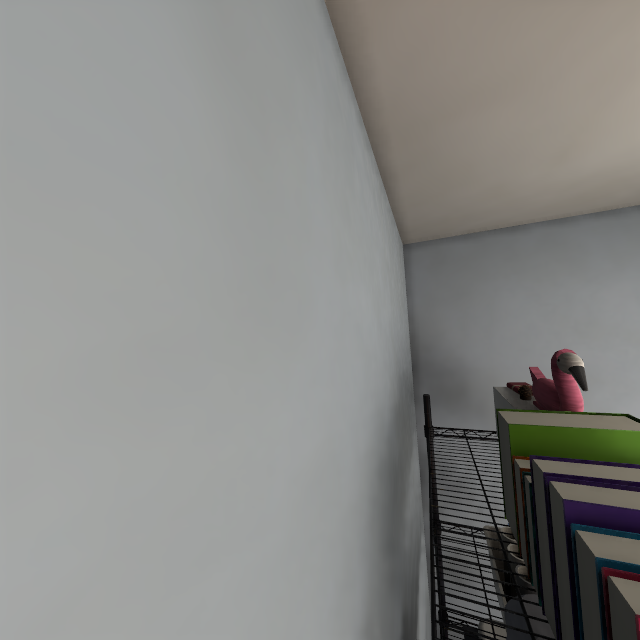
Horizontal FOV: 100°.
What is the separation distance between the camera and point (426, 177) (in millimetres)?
666

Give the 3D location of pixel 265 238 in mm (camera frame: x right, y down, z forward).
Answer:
(-29, -44, 144)

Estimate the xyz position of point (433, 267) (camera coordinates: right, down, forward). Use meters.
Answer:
(0.508, -0.235, 1.199)

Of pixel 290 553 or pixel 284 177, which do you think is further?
pixel 284 177

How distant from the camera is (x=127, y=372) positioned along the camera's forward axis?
74mm

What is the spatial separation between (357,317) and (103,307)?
27.5cm

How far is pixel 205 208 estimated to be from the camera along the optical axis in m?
0.105

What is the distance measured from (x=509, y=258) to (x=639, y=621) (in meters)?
1.163

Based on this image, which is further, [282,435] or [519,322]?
[519,322]

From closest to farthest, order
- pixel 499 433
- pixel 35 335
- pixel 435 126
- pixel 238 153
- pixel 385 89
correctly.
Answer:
pixel 35 335
pixel 238 153
pixel 385 89
pixel 435 126
pixel 499 433

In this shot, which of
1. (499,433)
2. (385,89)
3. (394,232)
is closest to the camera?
(385,89)

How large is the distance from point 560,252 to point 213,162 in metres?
1.353

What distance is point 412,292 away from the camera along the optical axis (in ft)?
4.045

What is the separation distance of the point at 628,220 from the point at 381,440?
4.175ft

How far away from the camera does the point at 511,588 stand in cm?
66.1

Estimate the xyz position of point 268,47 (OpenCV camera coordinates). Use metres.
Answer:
(-0.031, -0.166, 0.163)

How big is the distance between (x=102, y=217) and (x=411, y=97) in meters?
0.519

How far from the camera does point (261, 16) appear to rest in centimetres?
15.8

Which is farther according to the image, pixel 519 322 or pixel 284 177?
pixel 519 322

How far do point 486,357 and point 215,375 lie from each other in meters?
1.270

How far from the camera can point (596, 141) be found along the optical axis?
1.862 ft

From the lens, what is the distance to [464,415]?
115.8 cm

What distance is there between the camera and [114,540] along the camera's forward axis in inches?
2.67
